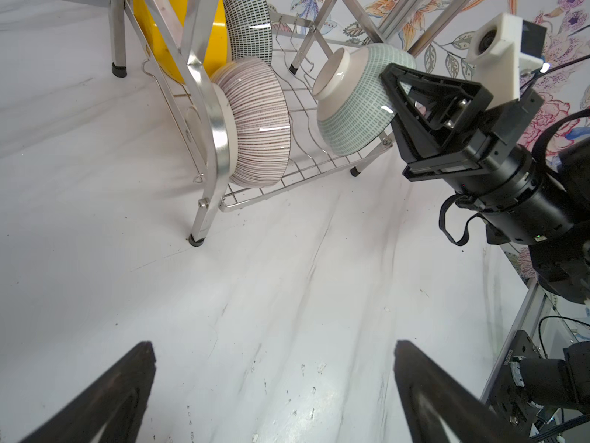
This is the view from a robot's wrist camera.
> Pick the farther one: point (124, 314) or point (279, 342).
Point (279, 342).
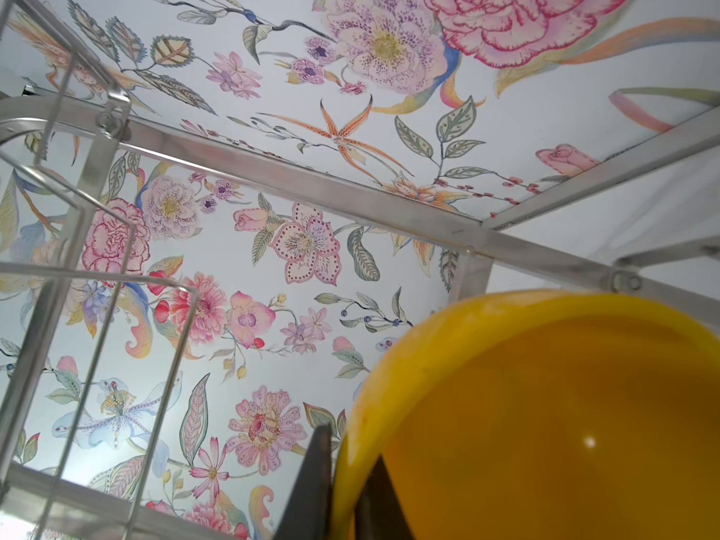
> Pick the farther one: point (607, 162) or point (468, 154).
Point (468, 154).
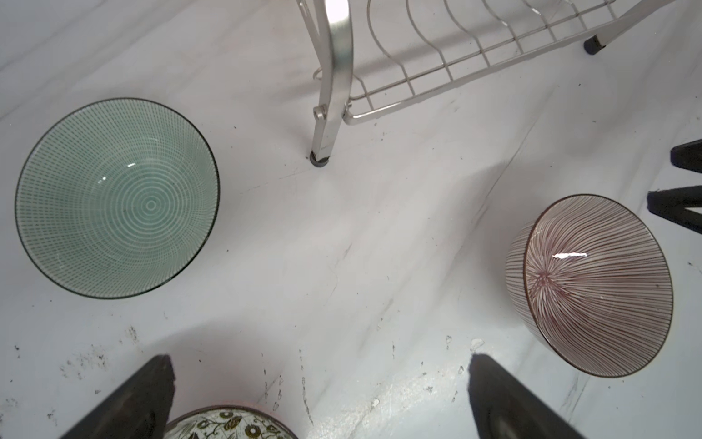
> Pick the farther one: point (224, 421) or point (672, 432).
Point (672, 432).
